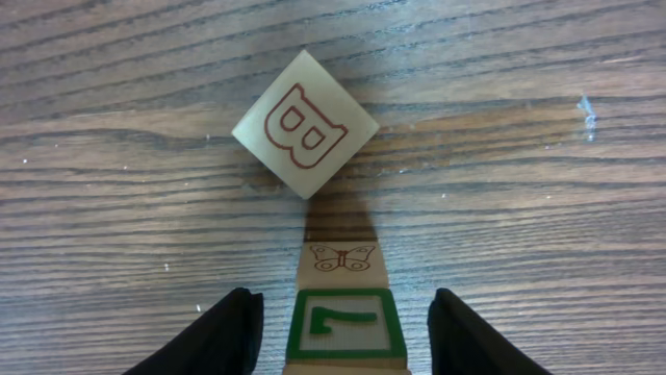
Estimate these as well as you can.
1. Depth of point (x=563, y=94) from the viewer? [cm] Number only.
11.9
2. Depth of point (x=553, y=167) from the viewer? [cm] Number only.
12.7
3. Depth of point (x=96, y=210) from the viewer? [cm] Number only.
13.3
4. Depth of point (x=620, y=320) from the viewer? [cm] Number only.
14.7
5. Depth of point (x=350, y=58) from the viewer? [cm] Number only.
11.6
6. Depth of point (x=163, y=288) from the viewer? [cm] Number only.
14.3
